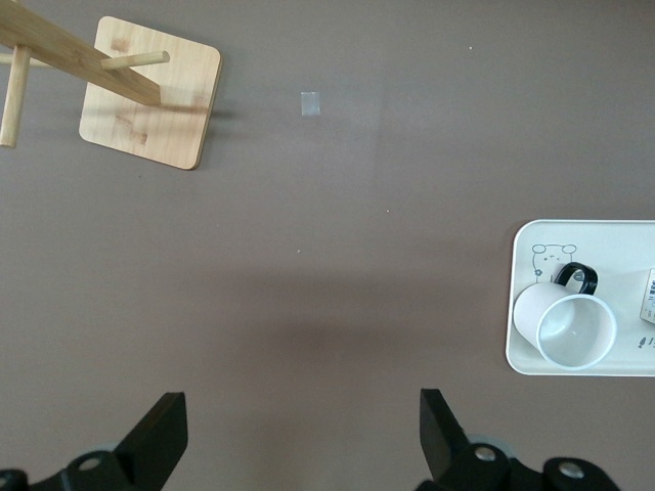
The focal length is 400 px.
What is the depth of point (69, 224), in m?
0.548
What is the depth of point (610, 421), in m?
0.570
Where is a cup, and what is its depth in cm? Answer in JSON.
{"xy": [569, 324], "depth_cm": 53.2}
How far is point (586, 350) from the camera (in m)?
0.488
